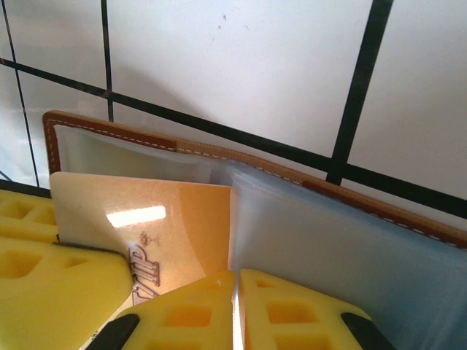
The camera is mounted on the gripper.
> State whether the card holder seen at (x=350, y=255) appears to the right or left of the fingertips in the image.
right
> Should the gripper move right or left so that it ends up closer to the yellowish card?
left
